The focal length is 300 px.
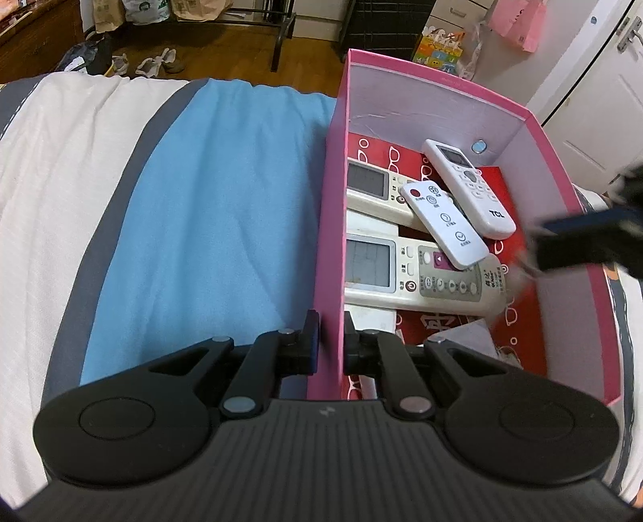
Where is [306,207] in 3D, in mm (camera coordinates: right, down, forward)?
(-17, -37, 257)

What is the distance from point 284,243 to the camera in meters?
0.24

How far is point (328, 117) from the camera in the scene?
32.3 centimetres

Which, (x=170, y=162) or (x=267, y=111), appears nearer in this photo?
(x=170, y=162)

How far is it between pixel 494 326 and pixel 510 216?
12.2 cm

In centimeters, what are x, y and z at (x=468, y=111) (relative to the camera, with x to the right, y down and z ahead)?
(14.3, -14.0, 25.6)

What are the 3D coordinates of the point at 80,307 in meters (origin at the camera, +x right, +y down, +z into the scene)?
(-0.189, 0.044, 0.170)

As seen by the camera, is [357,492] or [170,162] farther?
[170,162]

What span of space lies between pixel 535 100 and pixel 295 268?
4.504 ft

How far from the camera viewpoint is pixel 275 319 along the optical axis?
207mm

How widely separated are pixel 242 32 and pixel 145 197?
1.46 metres

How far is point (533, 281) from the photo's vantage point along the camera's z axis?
0.762ft

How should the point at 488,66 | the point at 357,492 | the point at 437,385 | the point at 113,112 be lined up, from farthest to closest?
the point at 488,66, the point at 113,112, the point at 437,385, the point at 357,492

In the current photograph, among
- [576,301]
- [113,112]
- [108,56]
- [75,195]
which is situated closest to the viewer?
[576,301]

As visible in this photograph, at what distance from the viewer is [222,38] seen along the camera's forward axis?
1130 mm

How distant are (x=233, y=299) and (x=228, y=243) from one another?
4.6 centimetres

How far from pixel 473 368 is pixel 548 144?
0.870ft

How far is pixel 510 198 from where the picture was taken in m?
0.28

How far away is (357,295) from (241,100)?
26.7 centimetres

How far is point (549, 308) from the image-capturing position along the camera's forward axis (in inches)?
8.23

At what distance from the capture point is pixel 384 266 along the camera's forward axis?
199mm

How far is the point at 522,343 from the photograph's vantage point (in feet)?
0.69

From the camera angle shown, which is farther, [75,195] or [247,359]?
[75,195]
